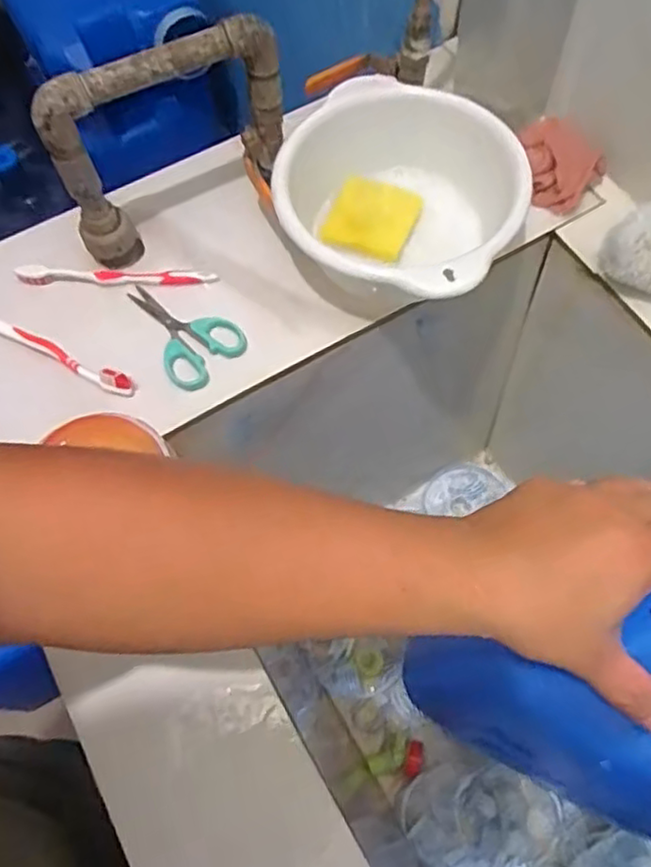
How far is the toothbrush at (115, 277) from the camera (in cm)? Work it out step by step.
Edges: (16, 275), (218, 277)
Real size parallel to the image plane ≈ 18.1 cm
Size in the image = √((218 − 16)² + (277 − 275)²) = 202 px
Focal length ≈ 650 px
Depth = focal length × real size ÷ size in the image = 650 × 18.1 ÷ 202 = 58.2 cm
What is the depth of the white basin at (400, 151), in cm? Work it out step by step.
Edges: (271, 191), (532, 191)
Real size parallel to the image plane ≈ 22.3 cm
Size in the image = 532 − 271 = 261 px
Depth = focal length × real size ÷ size in the image = 650 × 22.3 ÷ 261 = 55.5 cm
